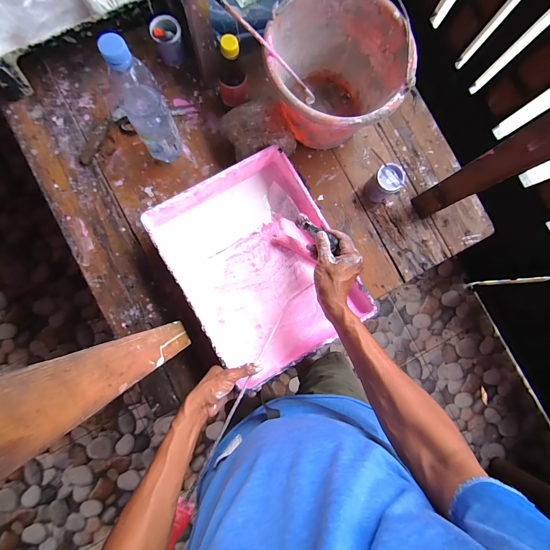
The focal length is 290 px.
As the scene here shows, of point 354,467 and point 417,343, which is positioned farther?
point 417,343

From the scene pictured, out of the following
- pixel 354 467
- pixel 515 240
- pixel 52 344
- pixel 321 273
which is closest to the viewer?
pixel 354 467

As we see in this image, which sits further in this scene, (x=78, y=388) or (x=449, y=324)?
(x=449, y=324)

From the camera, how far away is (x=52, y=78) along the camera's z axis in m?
0.60

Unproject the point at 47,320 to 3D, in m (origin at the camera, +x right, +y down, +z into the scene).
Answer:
(-0.993, 0.197, 1.283)

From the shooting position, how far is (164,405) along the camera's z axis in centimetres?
56.3

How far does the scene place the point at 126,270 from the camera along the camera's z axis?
1.901 feet

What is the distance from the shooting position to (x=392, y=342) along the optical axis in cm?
136.0

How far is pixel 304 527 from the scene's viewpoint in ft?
0.82

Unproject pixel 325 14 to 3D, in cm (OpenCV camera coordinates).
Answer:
(9.0, -45.9, 51.8)

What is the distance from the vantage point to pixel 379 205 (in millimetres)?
624

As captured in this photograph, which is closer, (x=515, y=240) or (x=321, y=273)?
(x=321, y=273)

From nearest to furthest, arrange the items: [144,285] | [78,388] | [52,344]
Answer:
[78,388]
[144,285]
[52,344]

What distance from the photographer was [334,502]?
251 millimetres

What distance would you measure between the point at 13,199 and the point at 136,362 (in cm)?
152.7

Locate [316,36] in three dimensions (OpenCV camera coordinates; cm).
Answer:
(7.7, -44.5, 54.9)

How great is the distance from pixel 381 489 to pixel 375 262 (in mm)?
410

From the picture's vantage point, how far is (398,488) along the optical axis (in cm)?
31.1

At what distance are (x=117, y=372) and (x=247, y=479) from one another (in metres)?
0.18

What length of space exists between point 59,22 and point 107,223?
15.42 inches

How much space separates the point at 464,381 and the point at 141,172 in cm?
155.8

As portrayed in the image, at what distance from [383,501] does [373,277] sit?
1.326 feet

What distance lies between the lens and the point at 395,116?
0.64m
